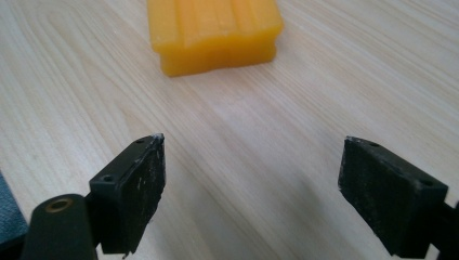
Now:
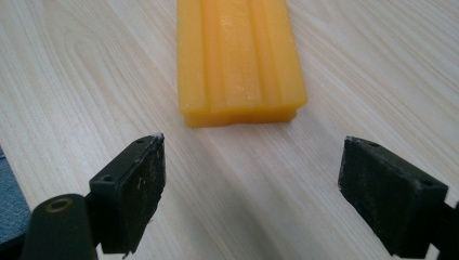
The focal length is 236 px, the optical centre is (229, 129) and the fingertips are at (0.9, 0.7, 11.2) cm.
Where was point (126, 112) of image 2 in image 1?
[102, 70]
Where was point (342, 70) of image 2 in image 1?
[320, 12]
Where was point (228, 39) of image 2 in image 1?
out of view
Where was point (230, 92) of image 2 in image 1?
[201, 20]
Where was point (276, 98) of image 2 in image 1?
[250, 21]
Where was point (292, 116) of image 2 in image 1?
[273, 53]
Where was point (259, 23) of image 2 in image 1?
out of view
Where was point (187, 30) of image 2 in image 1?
out of view
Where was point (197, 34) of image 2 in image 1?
out of view
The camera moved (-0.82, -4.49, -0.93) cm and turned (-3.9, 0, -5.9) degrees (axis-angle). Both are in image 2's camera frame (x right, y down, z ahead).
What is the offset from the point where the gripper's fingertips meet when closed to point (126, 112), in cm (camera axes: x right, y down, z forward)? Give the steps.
Match in image 1: (102, 70)
Lens distortion: small
Corrected for the turn = (102, 70) rotated by (3.9, 0, 5.9) degrees = (107, 39)
Parallax in y = 39 - 112 = -73 px
Pixels from centre = 39 - 129 = -90 px
Depth = (focal length × move down - pixels from centre × move ahead) / parallax = (236 × (-4.49) - (-90) × (-0.93)) / (-73) = (-1059.64 - 83.7) / (-73) = -1143.34 / (-73) = 15.7 cm
Right of the camera = (x - centre x) × depth / focal length = (126 - 229) × 15.7 / 236 = -6.9 cm
Down from the camera = (y - centre y) × depth / focal length = (112 - 129) × 15.7 / 236 = -1.1 cm
Offset = (right, down, depth) - fingertips = (-6.9, -1.1, 15.7) - (0.9, 0.7, 11.2) = (-7.8, -1.8, 4.5) cm
Would closing now pinch that exact spot? no
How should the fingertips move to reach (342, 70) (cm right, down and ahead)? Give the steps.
Match in image 1: (320, 12)
Lens distortion: small
Corrected for the turn = (320, 12) rotated by (3.9, 0, 5.9) degrees = (336, 2)
Parallax in y = 2 - 70 = -68 px
Pixels from centre = 2 - 129 = -127 px
Depth = (focal length × move down - pixels from centre × move ahead) / parallax = (236 × (-4.49) - (-127) × (-0.93)) / (-68) = (-1059.64 - 118.11) / (-68) = -1177.75 / (-68) = 17.3 cm
Right of the camera = (x - centre x) × depth / focal length = (342 - 229) × 17.3 / 236 = 8.3 cm
Down from the camera = (y - centre y) × depth / focal length = (70 - 129) × 17.3 / 236 = -4.3 cm
Offset = (right, down, depth) - fingertips = (8.3, -4.3, 17.3) - (0.9, 0.7, 11.2) = (7.4, -5.0, 6.1) cm
Would closing now pinch that exact spot? no
